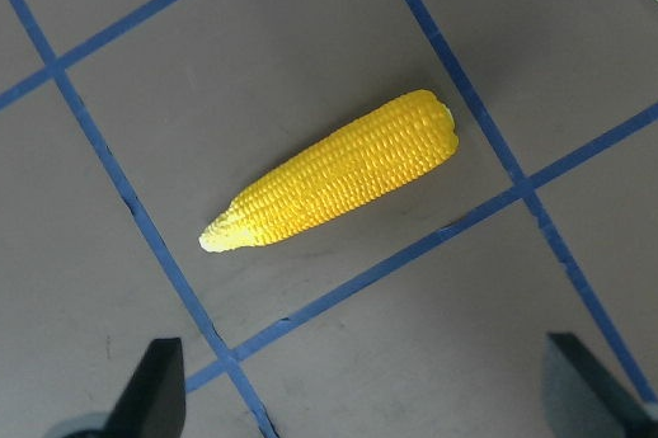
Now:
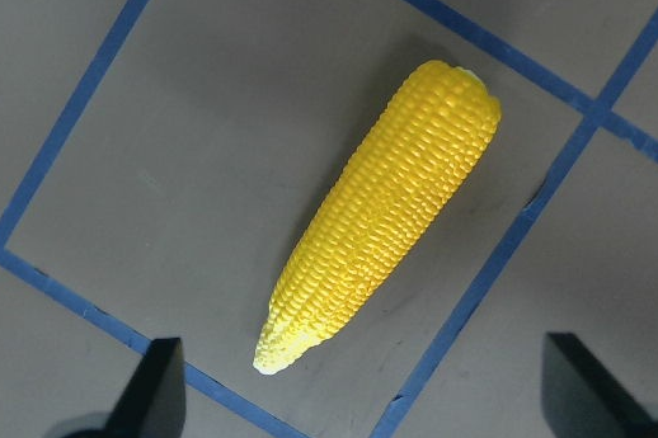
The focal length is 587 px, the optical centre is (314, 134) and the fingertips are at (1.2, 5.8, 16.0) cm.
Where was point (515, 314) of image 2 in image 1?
[397, 300]
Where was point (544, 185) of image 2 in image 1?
[462, 220]
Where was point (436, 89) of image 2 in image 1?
[420, 108]
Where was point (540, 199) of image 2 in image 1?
[454, 228]
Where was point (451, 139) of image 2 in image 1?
[413, 146]
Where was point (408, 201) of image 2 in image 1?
[363, 173]
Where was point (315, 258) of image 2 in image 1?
[281, 182]
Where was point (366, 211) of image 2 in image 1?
[332, 166]
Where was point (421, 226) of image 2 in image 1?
[363, 197]
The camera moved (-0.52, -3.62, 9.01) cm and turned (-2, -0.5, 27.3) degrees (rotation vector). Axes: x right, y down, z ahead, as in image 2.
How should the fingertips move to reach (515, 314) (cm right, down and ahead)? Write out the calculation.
Match in image 1: (397, 300)
Lens distortion: small
Without the rotation = (397, 300) rotated by (2, 0.5, -27.3) degrees = (463, 222)
Disparity in y = 222 − 314 = -92 px
Pixels from centre = 222 − 134 = 88 px
Depth = (focal length × move down − pixels from centre × move ahead) / disparity = (587 × (-3.62) − 88 × 9.01) / (-92) = (-2124.94 − 792.88) / (-92) = -2917.82 / (-92) = 31.7 cm
Right of the camera = (x − centre x) × depth / focal length = (515 − 314) × 31.7 / 587 = 10.9 cm
Down from the camera = (y − centre y) × depth / focal length = (314 − 134) × 31.7 / 587 = 9.7 cm
From the fingertips = (right, down, depth) − fingertips = (10.9, 9.7, 31.7) − (1.2, 5.8, 16.0) = (9.7, 3.9, 15.7) cm
Between the fingers? no
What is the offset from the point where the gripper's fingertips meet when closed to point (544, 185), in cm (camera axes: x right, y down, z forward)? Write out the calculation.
Match in image 1: (462, 220)
Lens distortion: small
Without the rotation = (462, 220) rotated by (2, 0.5, -27.3) degrees = (485, 122)
Disparity in y = 122 − 185 = -63 px
Pixels from centre = 122 − 134 = -12 px
Depth = (focal length × move down − pixels from centre × move ahead) / disparity = (587 × (-3.62) − (-12) × 9.01) / (-63) = (-2124.94 − (-108.12)) / (-63) = -2016.82 / (-63) = 32.0 cm
Right of the camera = (x − centre x) × depth / focal length = (544 − 314) × 32.0 / 587 = 12.5 cm
Down from the camera = (y − centre y) × depth / focal length = (185 − 134) × 32.0 / 587 = 2.8 cm
From the fingertips = (right, down, depth) − fingertips = (12.5, 2.8, 32.0) − (1.2, 5.8, 16.0) = (11.3, -3.0, 16.0) cm
Between the fingers? no
